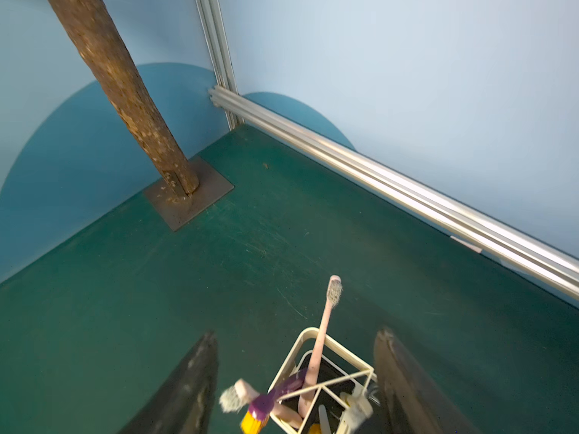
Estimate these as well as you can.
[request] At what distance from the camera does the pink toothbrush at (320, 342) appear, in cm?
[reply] Depth: 26.8 centimetres.
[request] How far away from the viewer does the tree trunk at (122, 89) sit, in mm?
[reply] Looks like 346 millimetres.
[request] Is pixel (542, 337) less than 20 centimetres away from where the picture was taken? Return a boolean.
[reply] false
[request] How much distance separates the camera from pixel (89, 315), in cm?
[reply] About 40.8 centimetres.
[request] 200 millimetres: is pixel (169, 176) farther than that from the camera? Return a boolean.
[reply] true
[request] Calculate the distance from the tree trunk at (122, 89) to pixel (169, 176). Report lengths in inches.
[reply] Roughly 6.3 inches in a straight line.
